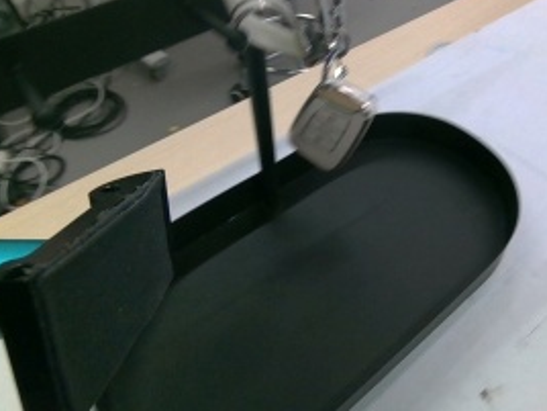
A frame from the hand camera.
* **the silver key fob physical width:** 39 mm.
